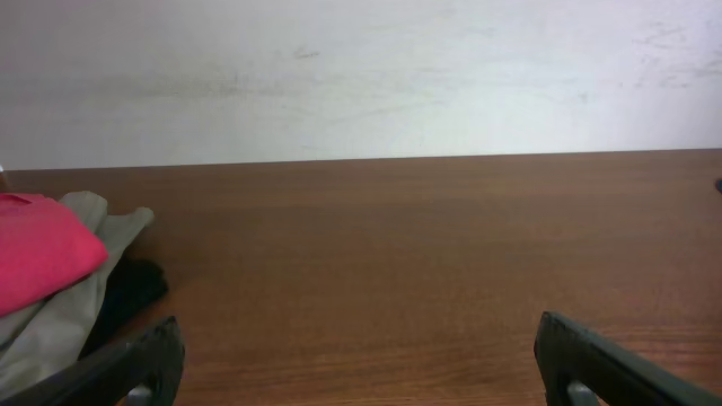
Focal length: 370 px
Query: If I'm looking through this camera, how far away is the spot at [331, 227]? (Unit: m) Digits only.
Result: 0.449
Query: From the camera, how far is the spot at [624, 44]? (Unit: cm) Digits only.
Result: 56.8
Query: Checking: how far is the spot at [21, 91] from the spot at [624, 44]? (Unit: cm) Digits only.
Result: 92.2
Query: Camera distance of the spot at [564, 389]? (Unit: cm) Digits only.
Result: 8.4
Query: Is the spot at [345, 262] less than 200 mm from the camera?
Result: No
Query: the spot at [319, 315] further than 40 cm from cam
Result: No
